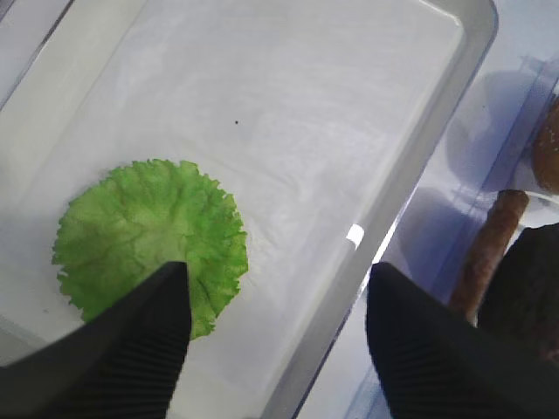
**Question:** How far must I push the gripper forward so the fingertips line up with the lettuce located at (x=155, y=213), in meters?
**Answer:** Approx. 0.142 meters.

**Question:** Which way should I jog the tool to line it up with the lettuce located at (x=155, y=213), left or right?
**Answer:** The answer is left.

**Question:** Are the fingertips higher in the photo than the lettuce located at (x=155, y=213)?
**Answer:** No.

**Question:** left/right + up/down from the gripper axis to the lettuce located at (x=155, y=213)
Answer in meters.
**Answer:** The gripper should go 0.078 meters to the left and 0.041 meters down.

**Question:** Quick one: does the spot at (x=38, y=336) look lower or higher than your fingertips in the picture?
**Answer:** In the picture, the spot at (x=38, y=336) appears lower than the fingertips.

